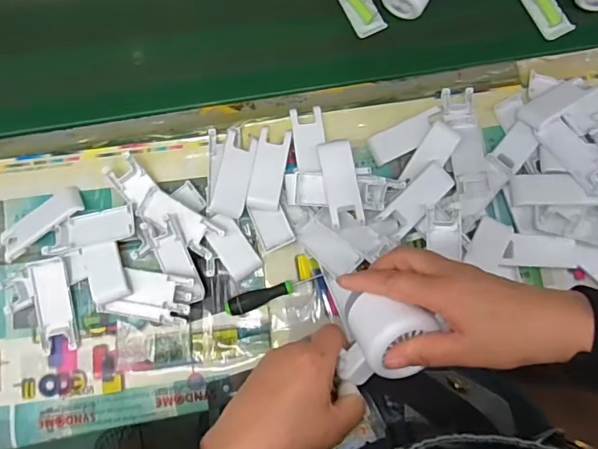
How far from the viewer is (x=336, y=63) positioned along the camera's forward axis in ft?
2.519

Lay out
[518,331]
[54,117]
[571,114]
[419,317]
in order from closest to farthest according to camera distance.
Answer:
[518,331], [419,317], [571,114], [54,117]

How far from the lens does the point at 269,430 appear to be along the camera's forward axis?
0.313 metres

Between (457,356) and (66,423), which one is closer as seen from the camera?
(457,356)

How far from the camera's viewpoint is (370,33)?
0.606 m

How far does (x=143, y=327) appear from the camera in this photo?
0.568 meters

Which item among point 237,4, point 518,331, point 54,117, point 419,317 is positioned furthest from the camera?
point 237,4

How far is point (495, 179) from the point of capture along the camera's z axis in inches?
22.32

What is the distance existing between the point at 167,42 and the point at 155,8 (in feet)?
0.172

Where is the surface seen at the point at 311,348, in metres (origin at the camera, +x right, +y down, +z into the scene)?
(0.009, 0.087, 0.343)

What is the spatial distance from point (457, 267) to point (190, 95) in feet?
1.942

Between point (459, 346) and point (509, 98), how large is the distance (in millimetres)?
388

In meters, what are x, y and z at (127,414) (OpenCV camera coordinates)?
(-0.191, 0.211, 0.556)

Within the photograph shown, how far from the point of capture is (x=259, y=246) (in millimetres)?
566

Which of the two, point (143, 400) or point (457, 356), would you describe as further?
point (143, 400)

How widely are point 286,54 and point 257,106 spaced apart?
232mm

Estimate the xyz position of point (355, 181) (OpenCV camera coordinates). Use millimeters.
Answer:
(66, -50, 542)

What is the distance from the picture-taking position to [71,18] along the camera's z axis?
0.679 m

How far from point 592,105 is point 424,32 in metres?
0.265

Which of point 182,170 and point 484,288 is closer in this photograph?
point 484,288

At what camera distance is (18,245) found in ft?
1.849

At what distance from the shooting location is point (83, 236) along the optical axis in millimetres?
558

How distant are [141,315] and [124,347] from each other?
40mm
